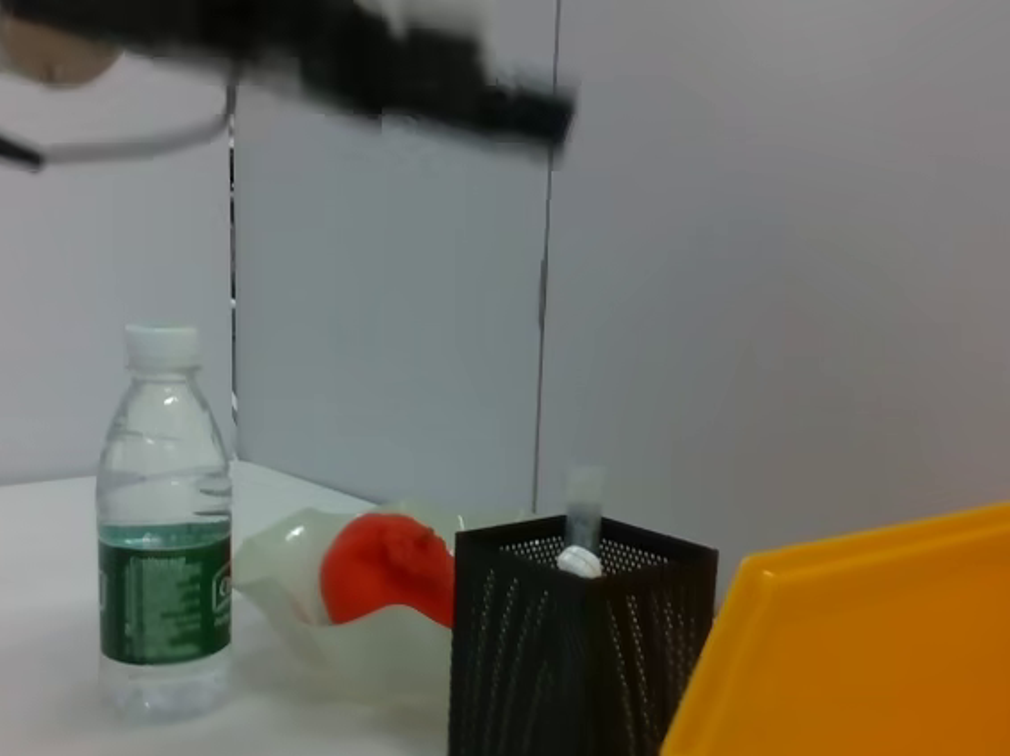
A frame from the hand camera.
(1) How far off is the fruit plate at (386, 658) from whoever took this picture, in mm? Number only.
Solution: 492
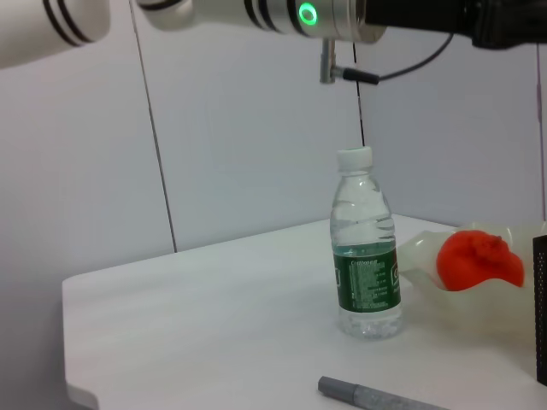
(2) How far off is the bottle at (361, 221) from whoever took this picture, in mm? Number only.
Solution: 468
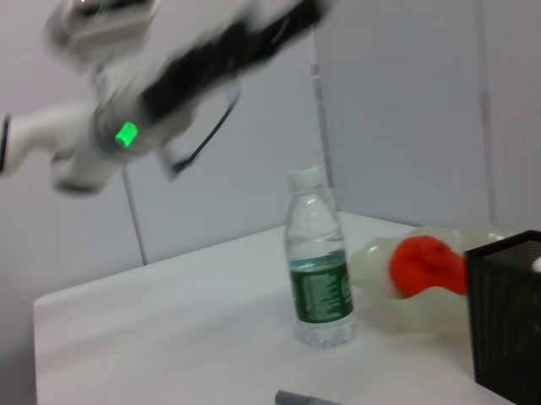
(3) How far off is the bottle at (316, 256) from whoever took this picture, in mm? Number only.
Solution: 487
